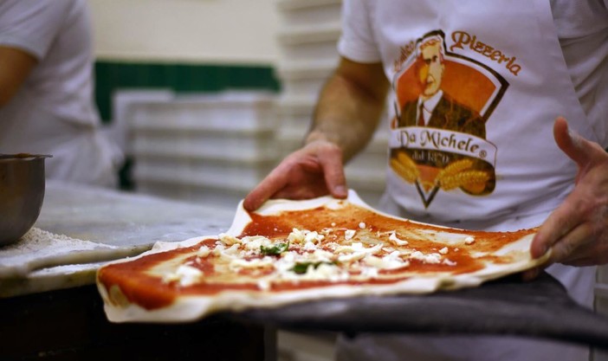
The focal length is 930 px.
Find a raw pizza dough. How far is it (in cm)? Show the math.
Position in the image: (305, 260)
Edge pixels: (97, 280), (530, 239)
Span in pixels = √((530 − 97)² + (280 − 239)²) = 435 px
Real span ≈ 40.0 cm
Depth = focal length × real span / span in pixels = 930 × 40.0 / 435 = 85.5 cm
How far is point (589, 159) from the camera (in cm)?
84.6
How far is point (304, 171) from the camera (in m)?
1.098
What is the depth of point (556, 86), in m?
0.983
